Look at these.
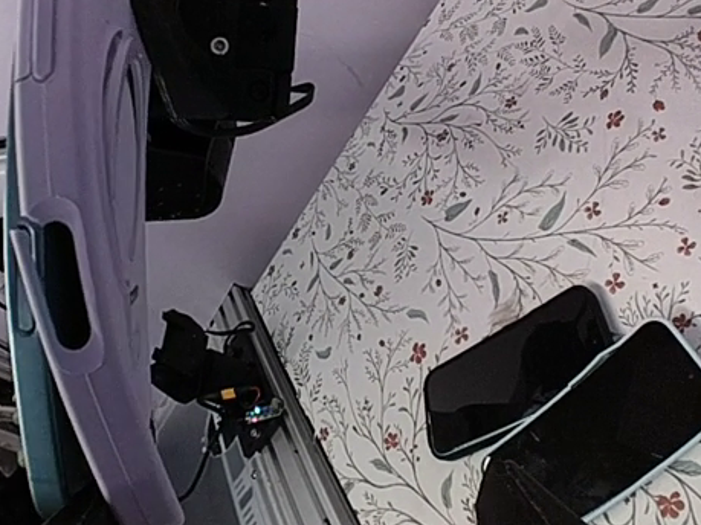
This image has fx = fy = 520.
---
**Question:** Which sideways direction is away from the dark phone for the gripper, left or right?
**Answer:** left

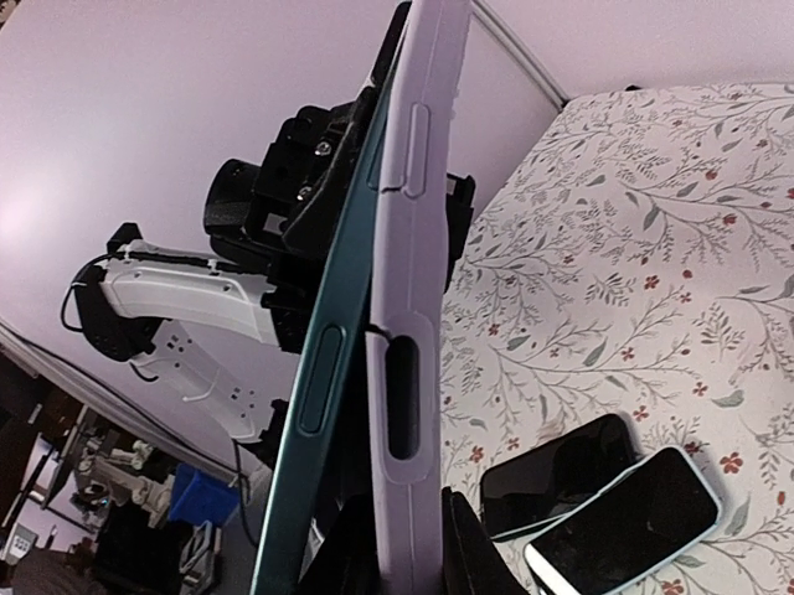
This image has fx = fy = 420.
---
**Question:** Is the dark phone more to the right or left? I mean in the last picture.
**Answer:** right

